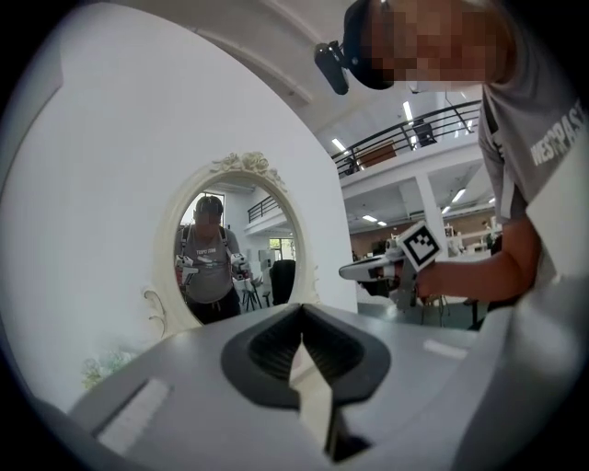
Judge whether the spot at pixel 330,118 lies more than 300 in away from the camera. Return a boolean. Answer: False
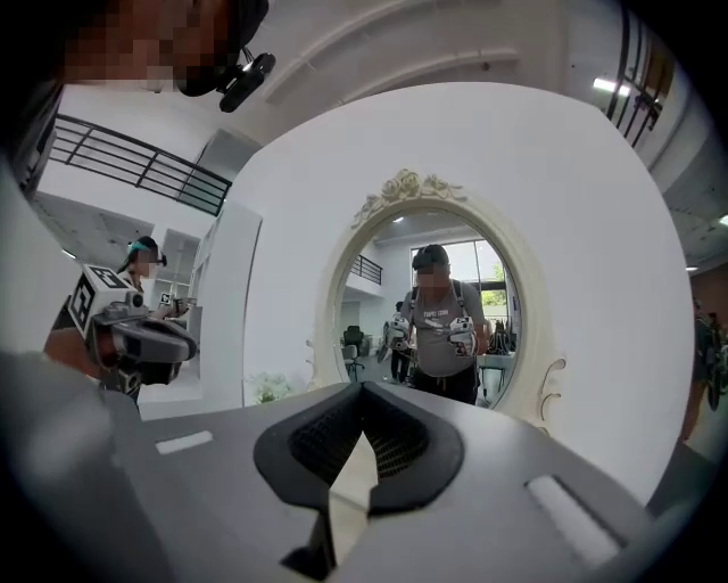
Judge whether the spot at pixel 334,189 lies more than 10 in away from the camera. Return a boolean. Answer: True
